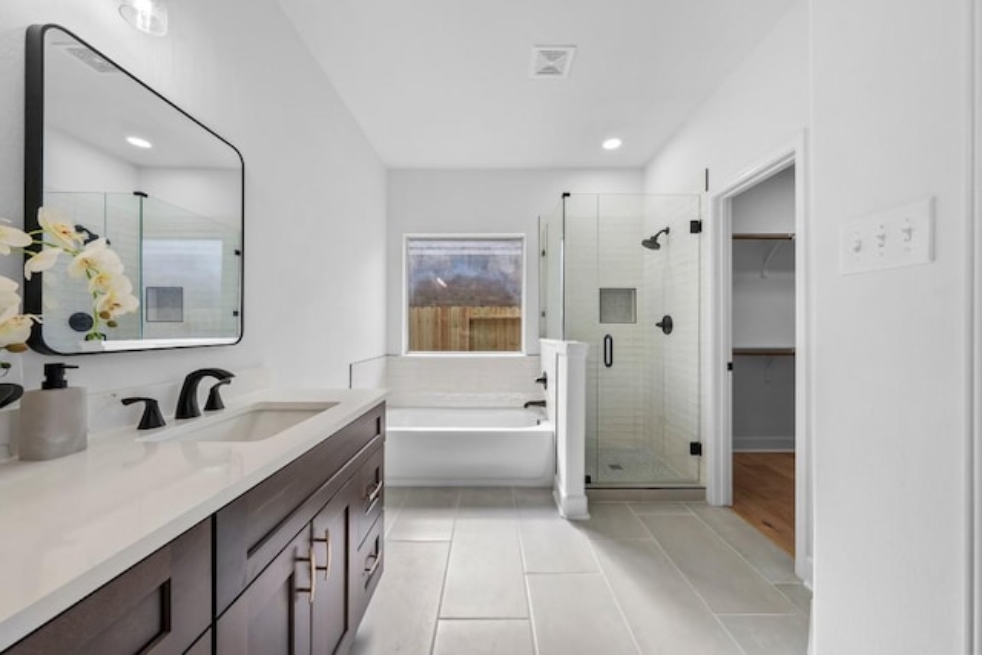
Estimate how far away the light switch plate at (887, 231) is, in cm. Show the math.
Opposite edges: (840, 242), (933, 230)
Physical size ≈ 20.3 cm
Size in pixels = √((933 − 840)² + (242 − 230)²) = 94 px
Focal length ≈ 440 px
Depth = focal length × physical size / size in pixels = 440 × 20.3 / 94 = 95.0 cm
